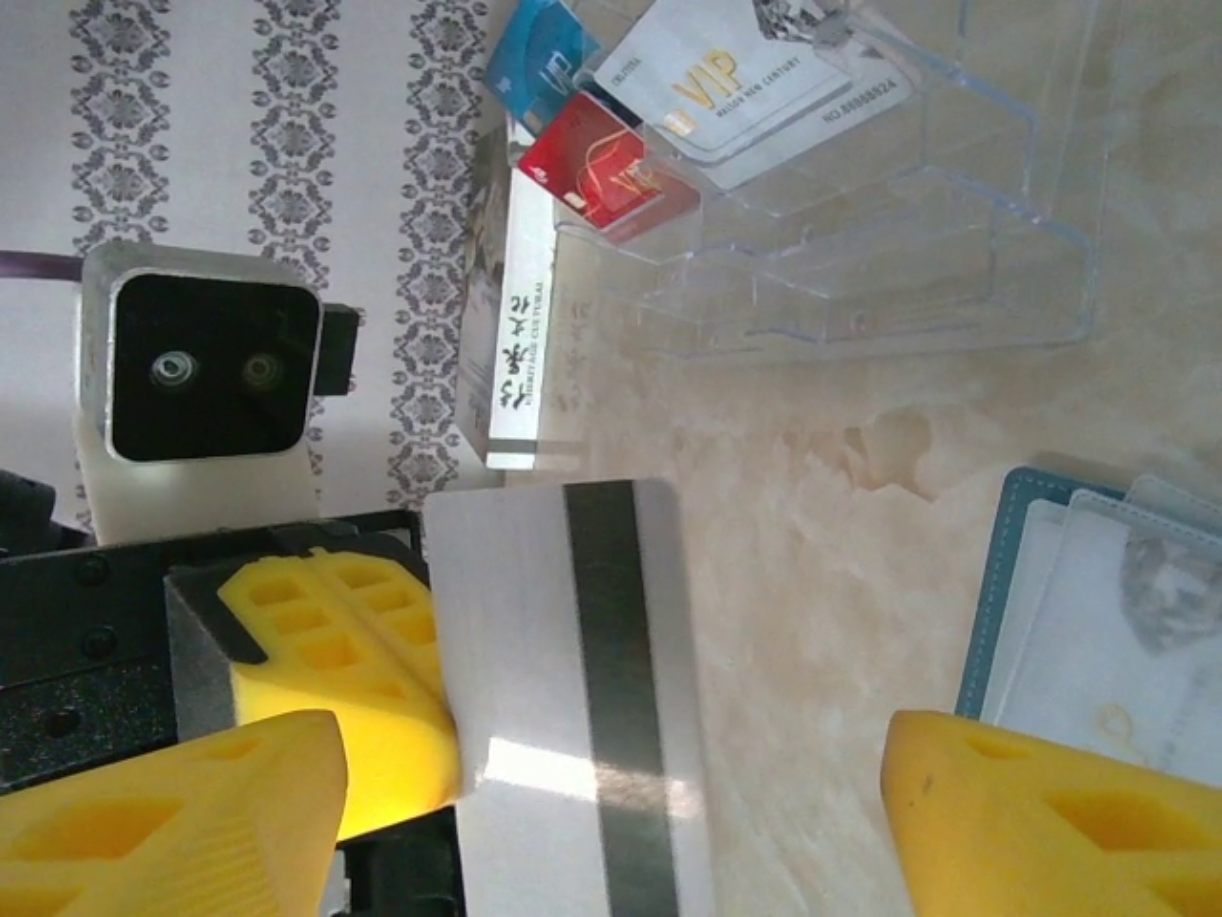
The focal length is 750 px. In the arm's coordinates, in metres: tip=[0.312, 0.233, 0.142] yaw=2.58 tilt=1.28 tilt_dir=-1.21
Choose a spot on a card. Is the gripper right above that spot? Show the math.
Card: pixel (564, 709)
Where the gripper would land: (659, 746)
Error right in the picture: about -0.013 m
Error up in the picture: about 0.004 m
Picture right, in the arm's axes = (cos(yaw), sin(yaw)) = (cos(2.58), sin(2.58)) = (-0.846, 0.533)
Picture up, in the arm's axes = (-sin(yaw), cos(yaw)) = (-0.533, -0.846)
Move = error right * picture right + error up * picture up = -0.013 * (-0.846, 0.533) + 0.004 * (-0.533, -0.846) = (0.009, -0.010) m
Target = tip + move = (0.312, 0.233) + (0.009, -0.010) = (0.321, 0.223) m
Length of the move = sqrt(0.009^2 + (-0.010)^2) = 0.013 m
Lined up (within 0.02 m)? 0.013 < 0.02, so yes
